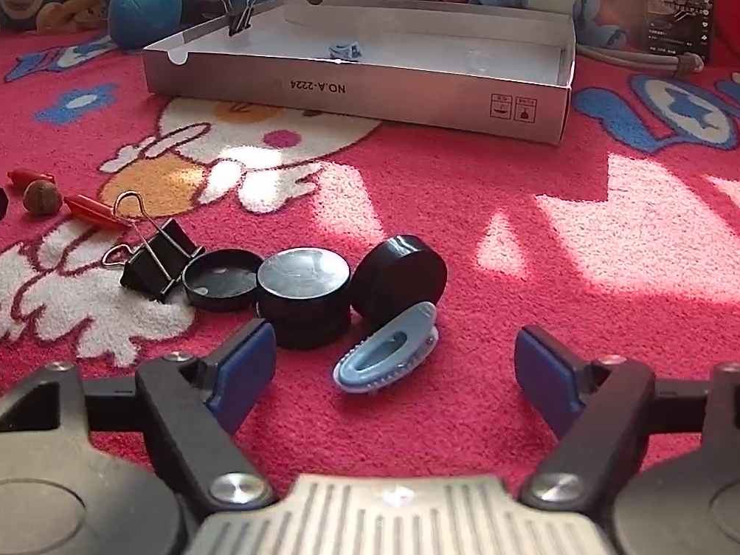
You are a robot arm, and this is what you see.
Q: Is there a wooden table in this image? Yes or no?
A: No
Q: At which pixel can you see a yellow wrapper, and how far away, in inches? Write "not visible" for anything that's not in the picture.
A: not visible
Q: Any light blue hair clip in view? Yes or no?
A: Yes
